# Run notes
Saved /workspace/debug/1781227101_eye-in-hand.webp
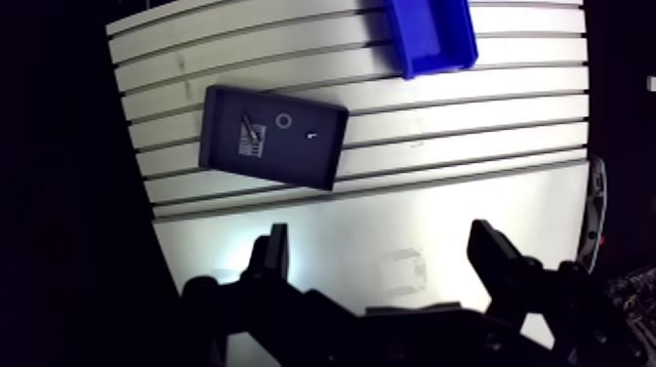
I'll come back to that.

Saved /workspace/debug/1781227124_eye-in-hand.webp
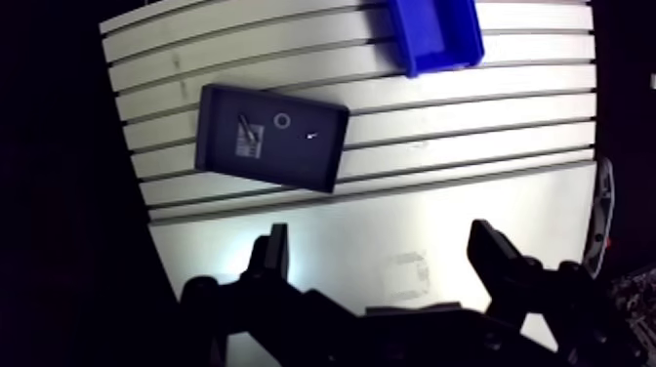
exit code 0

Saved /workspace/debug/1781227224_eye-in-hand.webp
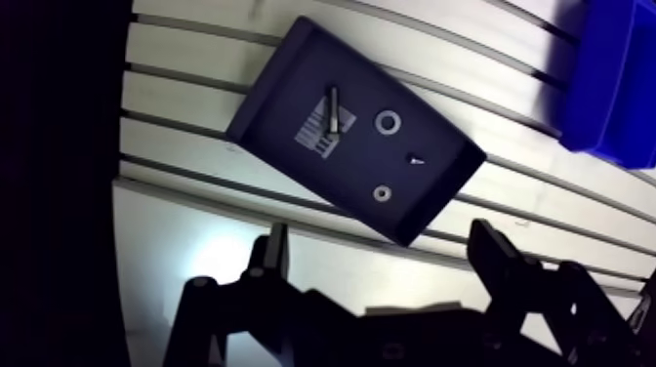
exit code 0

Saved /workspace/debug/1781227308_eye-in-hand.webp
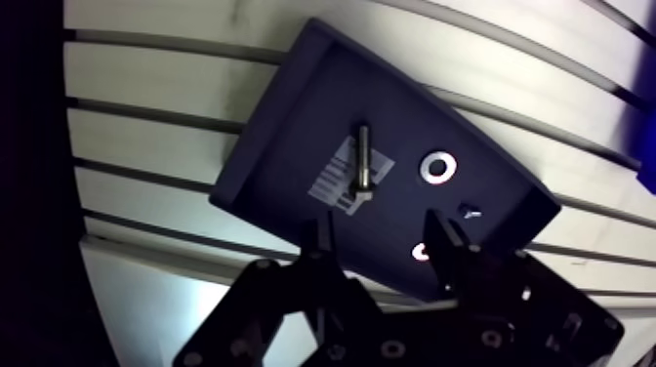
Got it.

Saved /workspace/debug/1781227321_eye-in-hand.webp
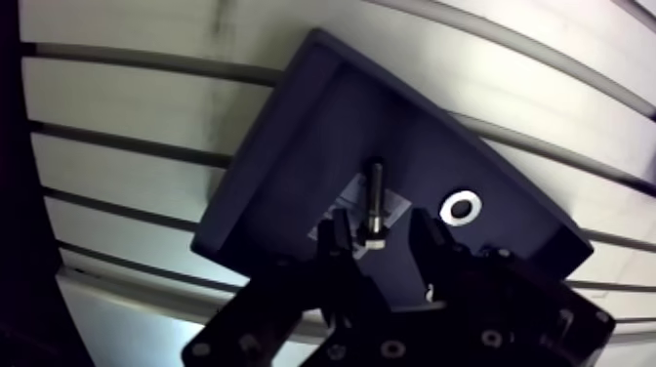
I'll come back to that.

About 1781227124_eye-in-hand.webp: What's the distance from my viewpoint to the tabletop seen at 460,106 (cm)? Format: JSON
{"result_cm": 51.8}
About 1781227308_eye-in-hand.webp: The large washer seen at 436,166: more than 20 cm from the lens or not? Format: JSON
{"result": true}
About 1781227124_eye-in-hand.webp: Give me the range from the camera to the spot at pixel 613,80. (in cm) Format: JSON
{"result_cm": 130.7}
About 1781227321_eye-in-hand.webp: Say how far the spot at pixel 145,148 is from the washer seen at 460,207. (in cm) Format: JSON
{"result_cm": 17.9}
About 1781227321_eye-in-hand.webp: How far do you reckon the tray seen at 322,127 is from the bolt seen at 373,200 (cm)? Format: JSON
{"result_cm": 4.4}
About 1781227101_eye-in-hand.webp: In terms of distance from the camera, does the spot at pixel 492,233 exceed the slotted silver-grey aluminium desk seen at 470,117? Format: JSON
{"result": false}
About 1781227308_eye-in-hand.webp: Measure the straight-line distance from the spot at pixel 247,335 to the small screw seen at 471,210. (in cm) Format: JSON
{"result_cm": 20.1}
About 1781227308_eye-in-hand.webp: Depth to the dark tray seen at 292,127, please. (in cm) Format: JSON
{"result_cm": 22.6}
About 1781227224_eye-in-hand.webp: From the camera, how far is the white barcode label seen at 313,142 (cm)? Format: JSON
{"result_cm": 34.8}
